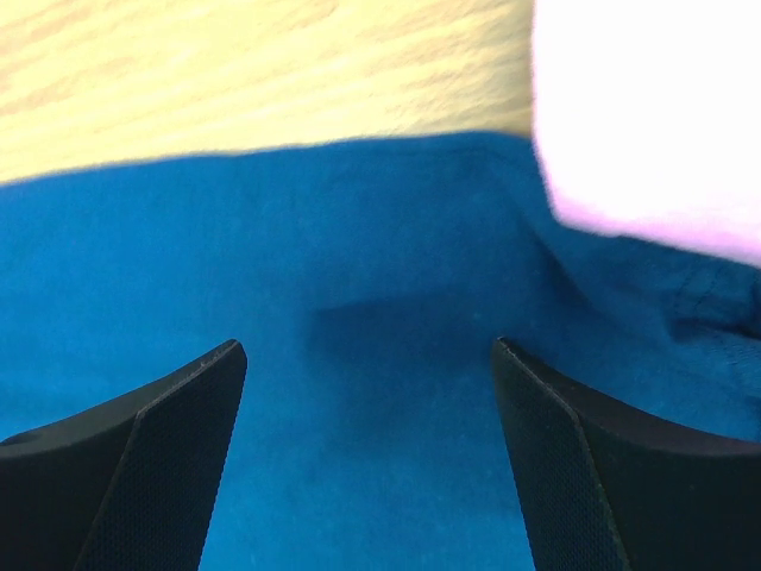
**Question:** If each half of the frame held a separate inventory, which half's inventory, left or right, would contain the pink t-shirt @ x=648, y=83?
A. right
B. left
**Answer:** A.

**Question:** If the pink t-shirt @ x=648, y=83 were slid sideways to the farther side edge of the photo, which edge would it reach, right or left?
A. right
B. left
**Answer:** B.

